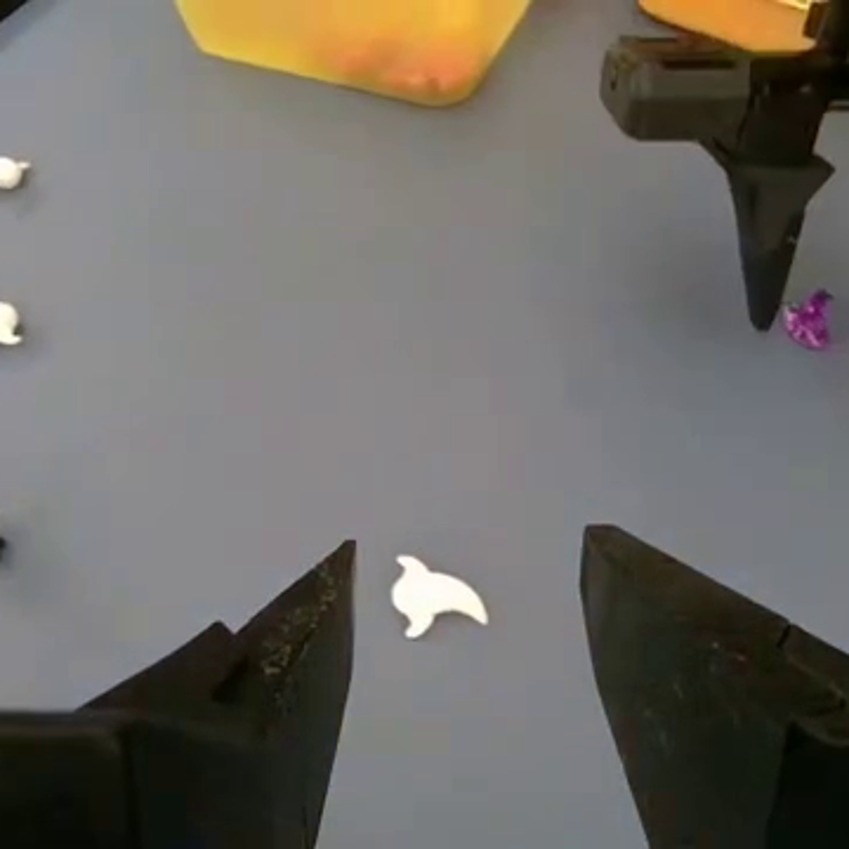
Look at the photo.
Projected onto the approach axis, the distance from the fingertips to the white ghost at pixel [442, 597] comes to 0.125 metres.
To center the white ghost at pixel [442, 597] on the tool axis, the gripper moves 0.010 metres right and 0.084 metres down.
